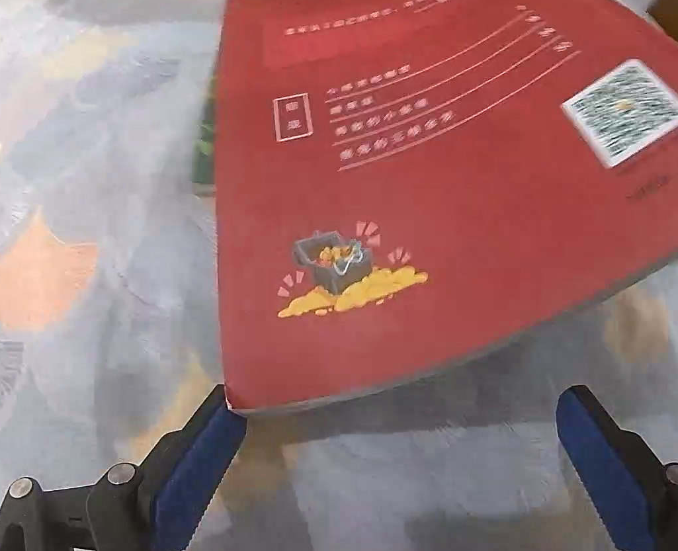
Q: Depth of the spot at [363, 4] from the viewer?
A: 0.177 m
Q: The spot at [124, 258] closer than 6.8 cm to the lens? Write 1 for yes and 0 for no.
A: 0
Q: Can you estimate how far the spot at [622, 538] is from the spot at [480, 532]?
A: 0.061 m
